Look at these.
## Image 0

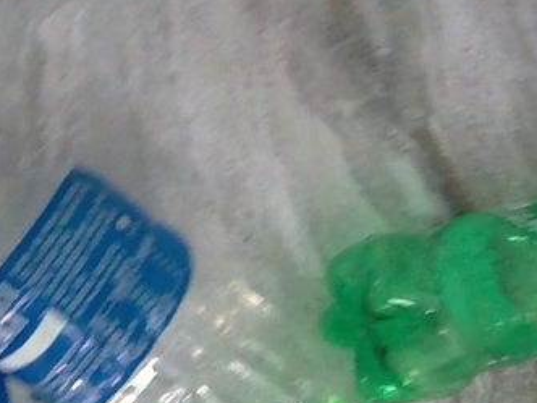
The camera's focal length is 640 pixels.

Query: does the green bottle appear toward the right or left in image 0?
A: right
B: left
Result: A
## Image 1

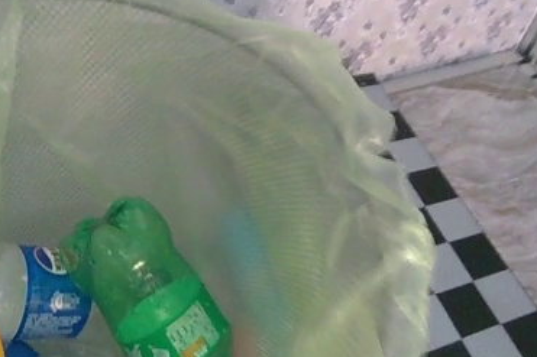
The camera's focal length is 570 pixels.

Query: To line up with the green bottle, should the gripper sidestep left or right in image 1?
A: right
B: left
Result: B
